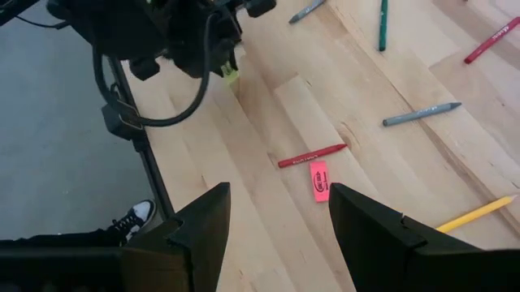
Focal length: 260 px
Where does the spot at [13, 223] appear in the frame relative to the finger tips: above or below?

Below.

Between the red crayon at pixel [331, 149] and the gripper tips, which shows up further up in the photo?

The red crayon at pixel [331, 149].

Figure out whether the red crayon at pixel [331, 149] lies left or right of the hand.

Right.

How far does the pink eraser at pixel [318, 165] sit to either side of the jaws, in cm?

6.4 centimeters to the right.

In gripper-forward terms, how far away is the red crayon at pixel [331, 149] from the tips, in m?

Approximately 0.210 meters.

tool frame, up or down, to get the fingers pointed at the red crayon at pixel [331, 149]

Down.

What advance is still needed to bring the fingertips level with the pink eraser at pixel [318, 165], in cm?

Approximately 20.1 centimeters.

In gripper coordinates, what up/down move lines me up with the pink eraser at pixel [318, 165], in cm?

7.9 centimeters down.

